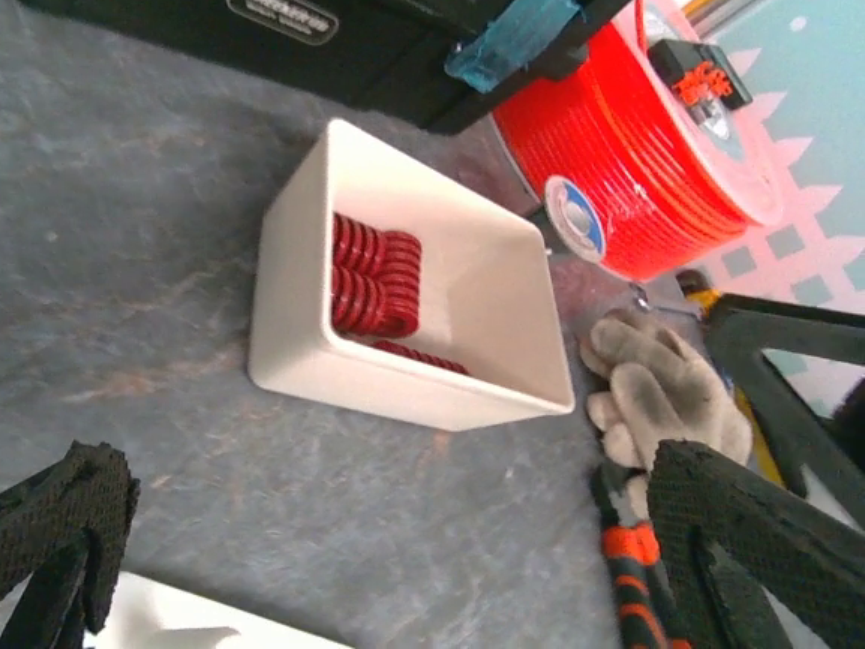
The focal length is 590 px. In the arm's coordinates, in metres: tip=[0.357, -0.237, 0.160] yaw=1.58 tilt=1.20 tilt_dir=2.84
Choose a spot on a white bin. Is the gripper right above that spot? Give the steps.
White bin: pixel (486, 318)
Going straight down, the gripper lands at: (137, 605)
Gap right in the image ≈ 0.147 m
Gap up in the image ≈ 0.159 m
Image right, in the arm's axes = (cos(yaw), sin(yaw)) = (cos(1.58), sin(1.58)) = (-0.009, 1.000)
Image up, in the arm's axes = (-sin(yaw), cos(yaw)) = (-1.000, -0.009)
Move = gap right × image right + gap up × image up = 0.147 × (-0.009, 1.000) + 0.159 × (-1.000, -0.009) = (-0.160, 0.146) m
Target = tip + move = (0.357, -0.237) + (-0.160, 0.146) = (0.197, -0.091) m
Length of the move = √((-0.160)² + 0.146²) = 0.217 m
Lined up (within 0.02 m)? 0.217 ≥ 0.02, so no
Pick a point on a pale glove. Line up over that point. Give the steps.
Pale glove: pixel (666, 394)
Going straight down, the gripper lands at: (137, 605)
Gap right in the image ≈ 0.326 m
Gap up in the image ≈ 0.165 m
Image right, in the arm's axes = (cos(yaw), sin(yaw)) = (cos(1.58), sin(1.58)) = (-0.009, 1.000)
Image up, in the arm's axes = (-sin(yaw), cos(yaw)) = (-1.000, -0.009)
Move = gap right × image right + gap up × image up = 0.326 × (-0.009, 1.000) + 0.165 × (-1.000, -0.009) = (-0.168, 0.325) m
Target = tip + move = (0.357, -0.237) + (-0.168, 0.325) = (0.189, 0.088) m
Length of the move = √((-0.168)² + 0.325²) = 0.366 m
Lined up to begin with (within 0.02 m)? 0.366 ≥ 0.02, so no
